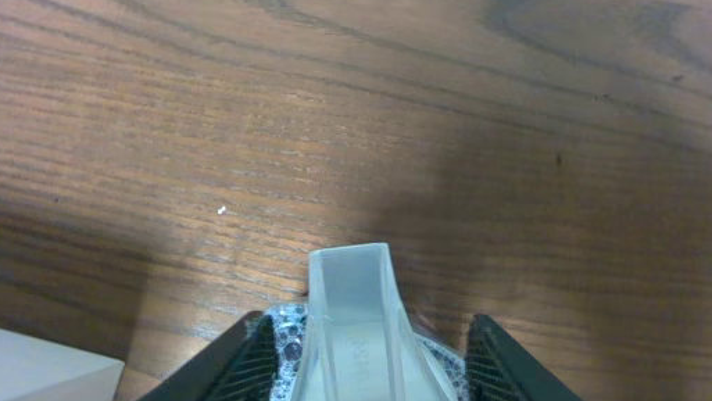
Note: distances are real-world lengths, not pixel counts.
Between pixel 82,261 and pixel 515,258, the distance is 8.8 in.
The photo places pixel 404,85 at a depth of 9.9 in.
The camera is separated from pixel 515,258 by 9.2 in.
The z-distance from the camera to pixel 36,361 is 7.7 in.
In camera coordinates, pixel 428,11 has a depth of 10.2 in.
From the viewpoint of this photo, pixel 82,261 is 9.2 in away.
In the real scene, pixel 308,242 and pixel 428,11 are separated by 5.9 in, point to point.
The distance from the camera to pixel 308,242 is 9.3 in.
